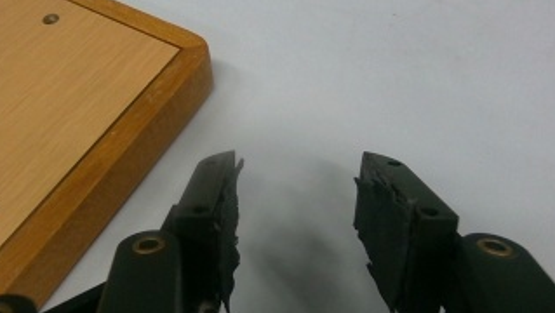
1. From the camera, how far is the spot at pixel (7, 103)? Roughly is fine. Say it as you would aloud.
twelve centimetres
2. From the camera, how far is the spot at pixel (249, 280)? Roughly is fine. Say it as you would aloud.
eleven centimetres
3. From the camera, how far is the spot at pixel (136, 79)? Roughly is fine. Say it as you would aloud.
twelve centimetres
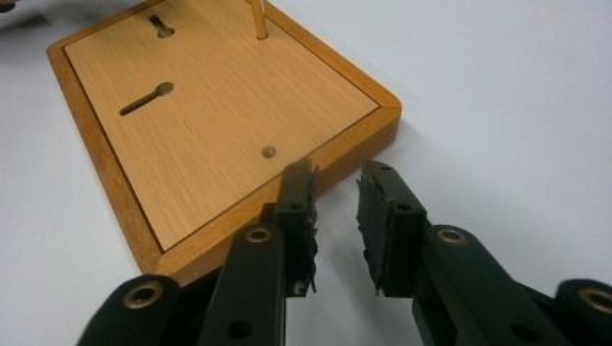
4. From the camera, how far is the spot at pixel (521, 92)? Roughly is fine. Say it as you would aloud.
sixteen centimetres
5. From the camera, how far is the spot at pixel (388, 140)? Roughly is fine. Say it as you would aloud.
fourteen centimetres
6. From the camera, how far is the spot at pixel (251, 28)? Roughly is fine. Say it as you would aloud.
eighteen centimetres
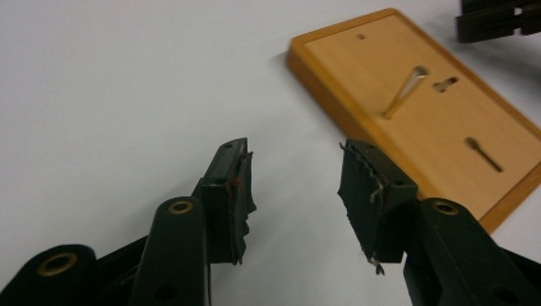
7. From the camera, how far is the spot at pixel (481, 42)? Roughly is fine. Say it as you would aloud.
twenty-seven centimetres
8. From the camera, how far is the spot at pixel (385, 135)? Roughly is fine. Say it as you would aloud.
seventeen centimetres
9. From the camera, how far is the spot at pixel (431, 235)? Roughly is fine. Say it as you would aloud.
six centimetres
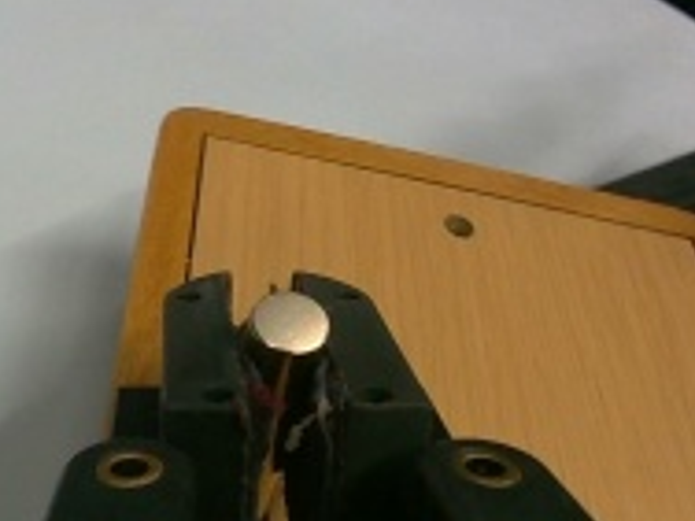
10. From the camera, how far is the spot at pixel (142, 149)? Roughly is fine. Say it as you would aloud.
twenty-one centimetres
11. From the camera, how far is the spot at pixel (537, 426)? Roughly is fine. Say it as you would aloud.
twelve centimetres
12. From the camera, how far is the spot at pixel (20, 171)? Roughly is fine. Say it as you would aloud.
nineteen centimetres
